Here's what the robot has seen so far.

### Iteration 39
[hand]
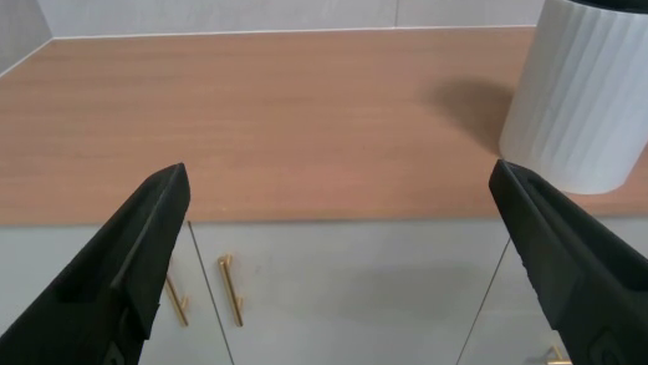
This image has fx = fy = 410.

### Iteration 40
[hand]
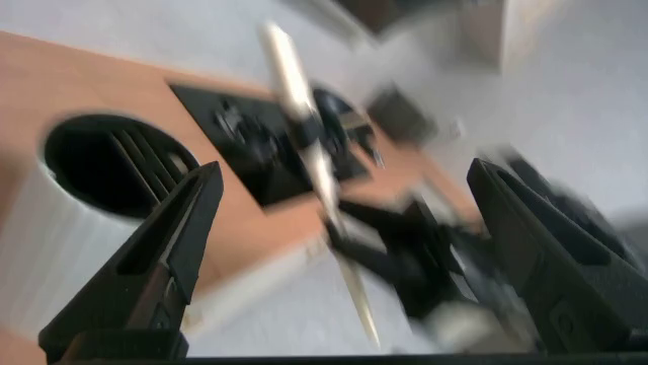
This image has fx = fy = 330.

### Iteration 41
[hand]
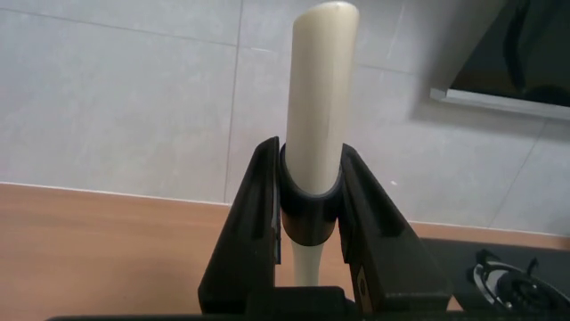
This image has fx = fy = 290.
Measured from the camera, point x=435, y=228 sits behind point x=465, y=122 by 12.6 centimetres.
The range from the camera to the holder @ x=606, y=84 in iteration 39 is 39.4 centimetres.
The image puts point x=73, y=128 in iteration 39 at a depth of 60.9 centimetres.
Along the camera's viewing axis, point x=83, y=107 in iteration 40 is 57.0 centimetres out.
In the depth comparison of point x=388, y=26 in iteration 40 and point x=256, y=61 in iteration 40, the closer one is point x=388, y=26 in iteration 40.
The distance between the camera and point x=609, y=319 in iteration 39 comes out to 8.0 centimetres.
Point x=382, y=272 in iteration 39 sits 55.4 centimetres from the camera.
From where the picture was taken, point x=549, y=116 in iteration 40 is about 200.3 centimetres away.
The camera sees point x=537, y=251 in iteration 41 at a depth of 85.2 centimetres.
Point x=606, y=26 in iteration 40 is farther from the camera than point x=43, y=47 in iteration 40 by 113.3 centimetres.
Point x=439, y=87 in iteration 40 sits 217.6 centimetres from the camera.
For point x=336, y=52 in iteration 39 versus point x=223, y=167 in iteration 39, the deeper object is point x=336, y=52 in iteration 39.
